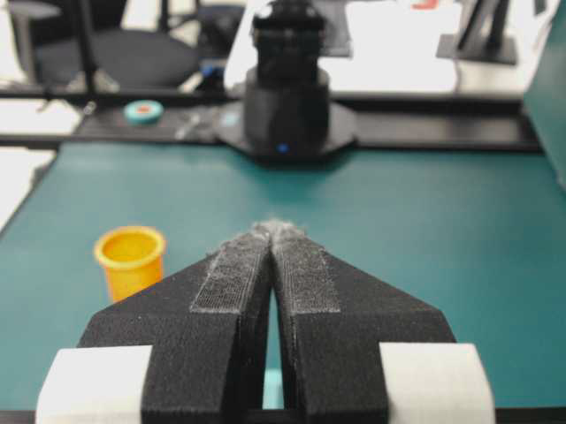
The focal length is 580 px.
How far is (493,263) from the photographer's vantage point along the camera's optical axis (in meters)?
0.52

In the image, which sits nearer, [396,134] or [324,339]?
[324,339]

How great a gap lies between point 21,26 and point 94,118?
73.5cm

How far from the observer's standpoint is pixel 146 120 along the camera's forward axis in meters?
0.75

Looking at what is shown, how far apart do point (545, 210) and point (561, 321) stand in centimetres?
17.9

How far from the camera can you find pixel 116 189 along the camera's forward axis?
24.35 inches

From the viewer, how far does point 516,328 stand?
44.9 cm

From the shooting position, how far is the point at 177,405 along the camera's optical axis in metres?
0.08

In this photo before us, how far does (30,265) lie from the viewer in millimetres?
503

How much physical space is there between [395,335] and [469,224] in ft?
1.70

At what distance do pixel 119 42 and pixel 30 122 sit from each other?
85.6 centimetres

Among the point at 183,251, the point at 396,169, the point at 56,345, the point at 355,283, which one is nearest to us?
the point at 355,283

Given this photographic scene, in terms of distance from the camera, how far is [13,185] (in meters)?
0.62

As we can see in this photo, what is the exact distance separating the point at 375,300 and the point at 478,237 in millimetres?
488

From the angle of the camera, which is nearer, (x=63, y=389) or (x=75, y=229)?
(x=63, y=389)

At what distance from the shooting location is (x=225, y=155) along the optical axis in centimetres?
69.1

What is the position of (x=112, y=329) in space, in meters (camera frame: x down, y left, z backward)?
(0.017, 0.026, -0.088)

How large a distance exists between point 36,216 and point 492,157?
526 millimetres

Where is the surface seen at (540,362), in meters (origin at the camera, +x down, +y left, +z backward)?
(0.104, -0.191, -0.419)

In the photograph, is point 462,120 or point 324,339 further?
point 462,120

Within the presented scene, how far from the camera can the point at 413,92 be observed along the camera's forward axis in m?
0.80

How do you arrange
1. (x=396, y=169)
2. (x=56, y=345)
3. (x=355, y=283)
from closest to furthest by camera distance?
(x=355, y=283) < (x=56, y=345) < (x=396, y=169)

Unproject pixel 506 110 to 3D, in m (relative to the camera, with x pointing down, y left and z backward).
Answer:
(-0.151, -0.312, -0.790)
